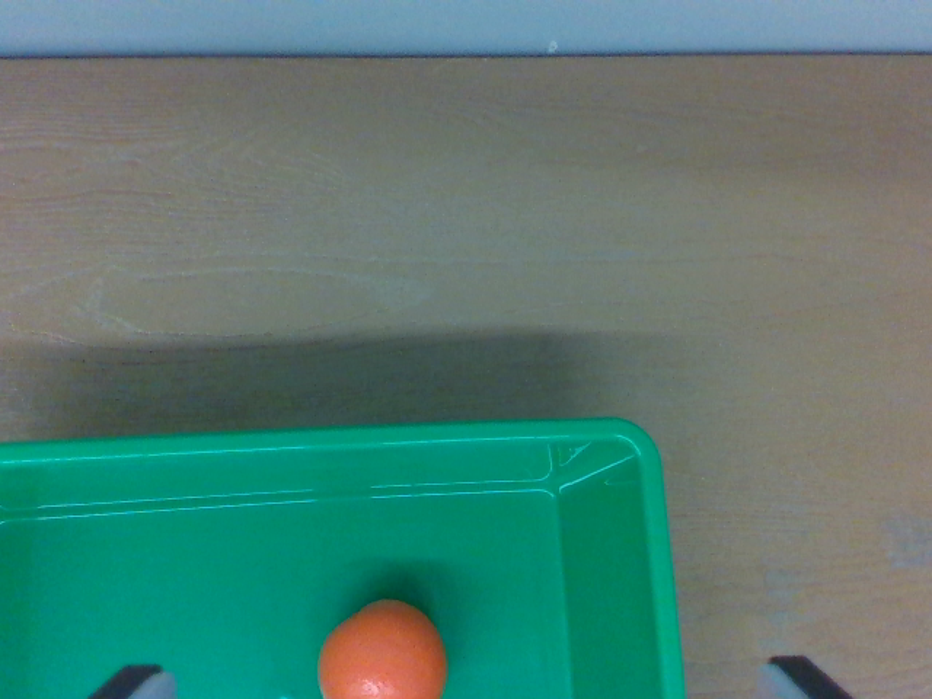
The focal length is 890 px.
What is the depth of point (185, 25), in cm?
59.5
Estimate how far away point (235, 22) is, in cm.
59.5
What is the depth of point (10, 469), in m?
0.431
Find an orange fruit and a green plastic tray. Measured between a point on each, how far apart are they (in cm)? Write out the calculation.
Orange fruit: pixel (386, 654), depth ~ 47.1 cm
Green plastic tray: pixel (206, 557), depth ~ 54.7 cm
Offset in the image plane ~ 12.3 cm
Depth offset = 54.7 - 47.1 = 7.6 cm
Total distance = sqrt(offset in the image plane**2 + depth offset**2) = sqrt(12.3**2 + 7.6**2) = 14.5 cm
